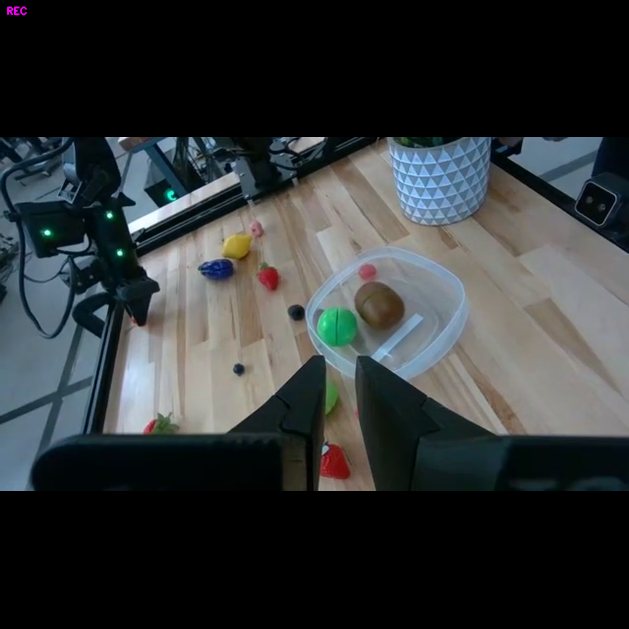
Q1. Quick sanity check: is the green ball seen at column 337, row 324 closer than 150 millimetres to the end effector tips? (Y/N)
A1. N

